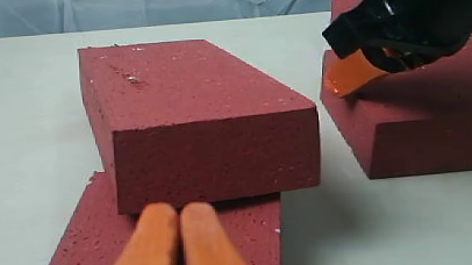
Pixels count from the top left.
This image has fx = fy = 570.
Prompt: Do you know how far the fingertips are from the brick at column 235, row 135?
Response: 17.3 cm

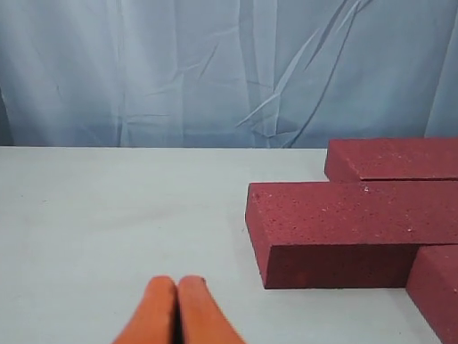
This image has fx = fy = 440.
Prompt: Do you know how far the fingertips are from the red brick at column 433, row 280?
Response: 32.7 cm

